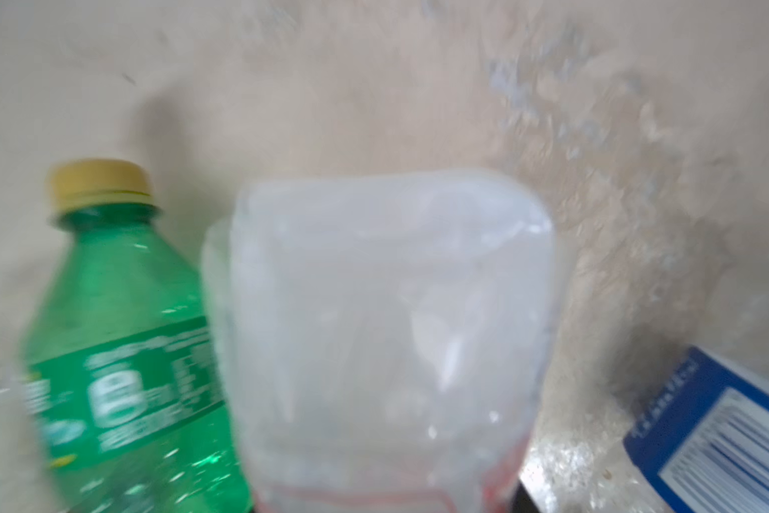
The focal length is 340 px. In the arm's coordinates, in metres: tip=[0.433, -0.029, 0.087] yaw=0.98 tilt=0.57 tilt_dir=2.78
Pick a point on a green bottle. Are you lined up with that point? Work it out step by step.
Green bottle: at (129, 348)
Where the gripper would land: (410, 387)
Offset right in the picture ≈ -0.081 m
Offset up in the picture ≈ 0.024 m
Picture right, in the arm's axes = (cos(yaw), sin(yaw)) = (cos(0.98), sin(0.98)) = (0.557, 0.830)
Picture up, in the arm's axes = (-sin(yaw), cos(yaw)) = (-0.830, 0.557)
Move = offset right · picture right + offset up · picture up = -0.081 · (0.557, 0.830) + 0.024 · (-0.830, 0.557) = (-0.065, -0.054) m
New position = tip + move = (0.433, -0.029) + (-0.065, -0.054) = (0.368, -0.083) m
Distance to move = √((-0.065)² + (-0.054)²) = 0.085 m
Lined up (within 0.02 m)? 0.085 ≥ 0.02, so no
